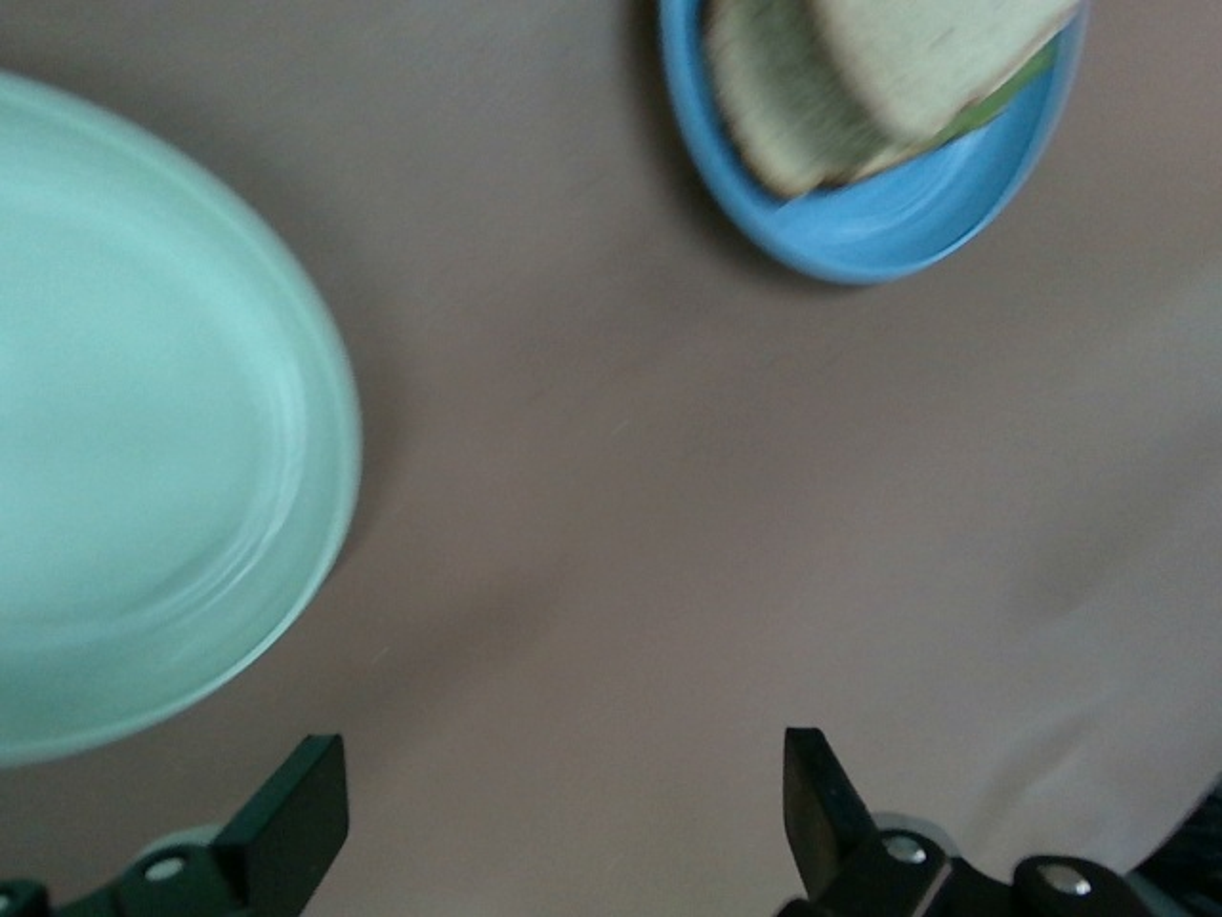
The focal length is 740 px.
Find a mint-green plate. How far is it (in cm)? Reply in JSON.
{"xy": [134, 423], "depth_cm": 23.4}
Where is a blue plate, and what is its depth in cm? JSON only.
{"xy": [917, 218], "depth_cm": 33.0}
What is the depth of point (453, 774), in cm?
32.7
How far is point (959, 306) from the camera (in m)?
0.37
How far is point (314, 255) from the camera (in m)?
0.25
